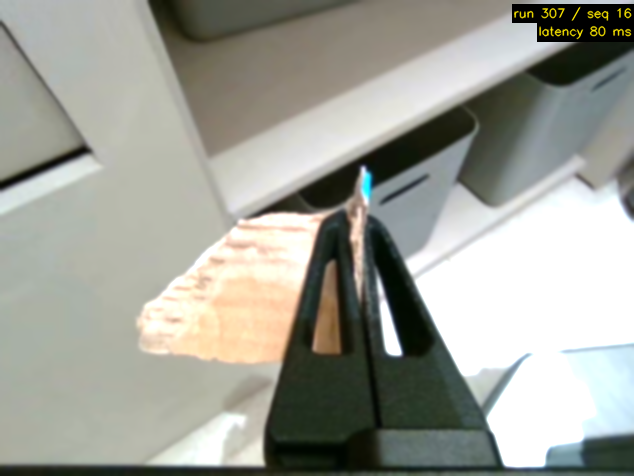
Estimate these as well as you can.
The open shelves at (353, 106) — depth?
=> 43.7 centimeters
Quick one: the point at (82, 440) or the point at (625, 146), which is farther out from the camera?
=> the point at (625, 146)
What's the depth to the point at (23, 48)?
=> 18.7 centimeters
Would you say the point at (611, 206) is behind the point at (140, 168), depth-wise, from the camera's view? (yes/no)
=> yes
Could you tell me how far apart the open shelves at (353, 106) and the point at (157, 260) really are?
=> 24.2 centimeters
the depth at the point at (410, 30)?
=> 49.8 centimeters
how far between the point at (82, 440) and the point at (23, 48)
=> 46.9 centimeters
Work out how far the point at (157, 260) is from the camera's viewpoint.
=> 33.8 centimeters
